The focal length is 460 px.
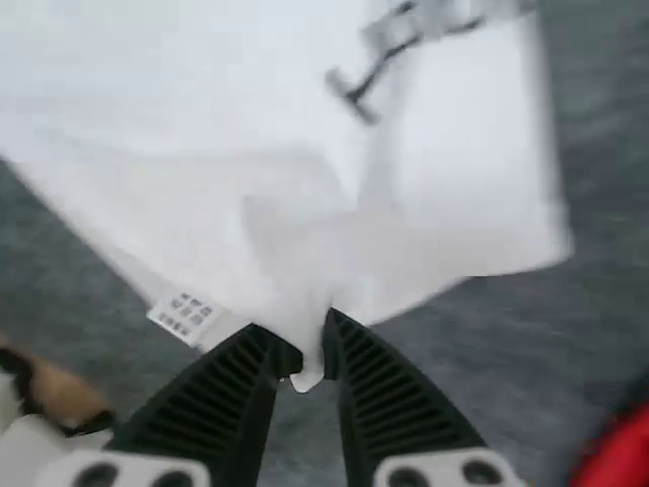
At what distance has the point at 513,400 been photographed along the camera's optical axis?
179 millimetres

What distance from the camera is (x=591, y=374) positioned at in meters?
0.170

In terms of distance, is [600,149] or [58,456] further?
[58,456]

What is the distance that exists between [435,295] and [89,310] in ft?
0.434

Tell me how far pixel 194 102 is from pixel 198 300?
0.071m

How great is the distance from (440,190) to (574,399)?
4.07 inches

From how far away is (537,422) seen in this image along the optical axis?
0.602ft

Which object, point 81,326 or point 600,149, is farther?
point 81,326

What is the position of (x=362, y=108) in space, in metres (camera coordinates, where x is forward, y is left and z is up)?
(0.132, -0.009, 0.039)

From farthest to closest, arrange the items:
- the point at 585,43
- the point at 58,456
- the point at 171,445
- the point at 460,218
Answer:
1. the point at 58,456
2. the point at 460,218
3. the point at 585,43
4. the point at 171,445

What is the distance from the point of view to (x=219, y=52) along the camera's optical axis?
13.0 cm

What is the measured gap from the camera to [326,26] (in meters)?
0.124

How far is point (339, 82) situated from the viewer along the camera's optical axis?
0.426 feet

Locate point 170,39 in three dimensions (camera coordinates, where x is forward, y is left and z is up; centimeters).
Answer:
(13.0, 4.6, 5.8)

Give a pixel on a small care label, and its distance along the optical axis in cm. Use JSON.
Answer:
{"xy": [185, 314], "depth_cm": 16.9}

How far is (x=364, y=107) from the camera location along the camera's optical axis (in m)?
0.132

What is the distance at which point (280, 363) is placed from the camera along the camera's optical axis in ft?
0.380

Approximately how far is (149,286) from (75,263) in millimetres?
28
